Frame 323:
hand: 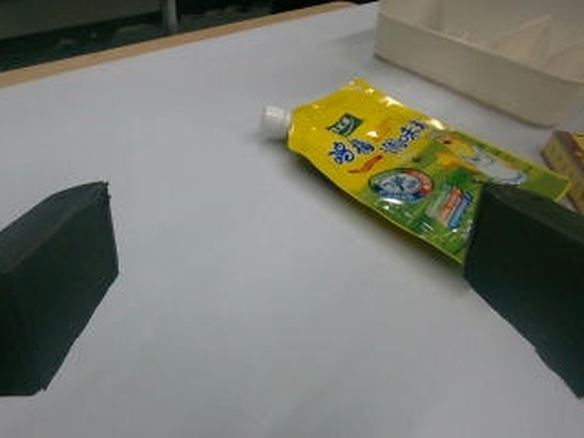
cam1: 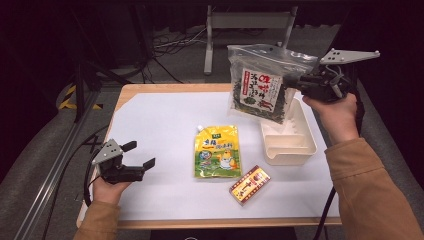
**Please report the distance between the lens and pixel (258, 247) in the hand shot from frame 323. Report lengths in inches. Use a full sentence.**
Relative to the camera, pixel (258, 247) in the hand shot from frame 323 sits at a depth of 9.2 inches.

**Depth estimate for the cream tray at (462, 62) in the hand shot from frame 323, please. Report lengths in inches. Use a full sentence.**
The cream tray at (462, 62) in the hand shot from frame 323 appears at a camera distance of 15.7 inches.

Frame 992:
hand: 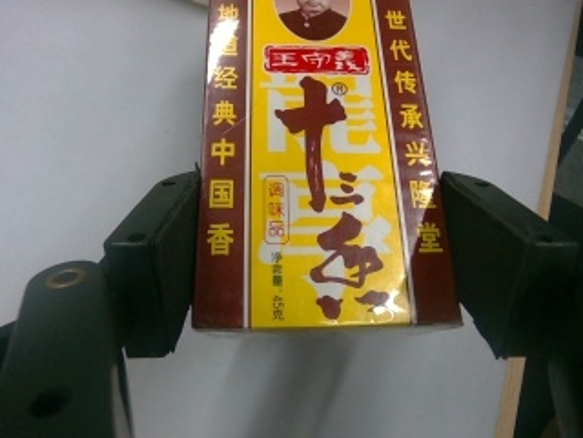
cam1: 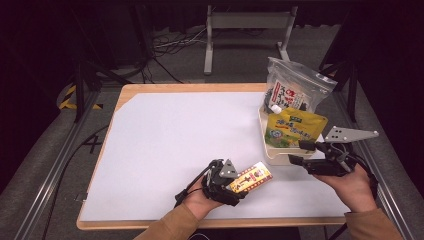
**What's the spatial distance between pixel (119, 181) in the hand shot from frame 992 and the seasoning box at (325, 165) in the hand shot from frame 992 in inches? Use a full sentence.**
The seasoning box at (325, 165) in the hand shot from frame 992 lies at a distance from pixel (119, 181) in the hand shot from frame 992 of about 3.8 inches.

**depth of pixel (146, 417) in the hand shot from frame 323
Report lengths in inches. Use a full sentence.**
From the lens, pixel (146, 417) in the hand shot from frame 323 is about 6.2 inches away.

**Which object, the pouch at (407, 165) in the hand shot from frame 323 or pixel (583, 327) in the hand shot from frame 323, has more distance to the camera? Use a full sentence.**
For the pouch at (407, 165) in the hand shot from frame 323 versus pixel (583, 327) in the hand shot from frame 323, the deeper object is the pouch at (407, 165) in the hand shot from frame 323.

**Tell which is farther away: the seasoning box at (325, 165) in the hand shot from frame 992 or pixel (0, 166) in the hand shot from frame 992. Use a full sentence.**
Looking at the seasoning box at (325, 165) in the hand shot from frame 992 and pixel (0, 166) in the hand shot from frame 992, the one further back is pixel (0, 166) in the hand shot from frame 992.

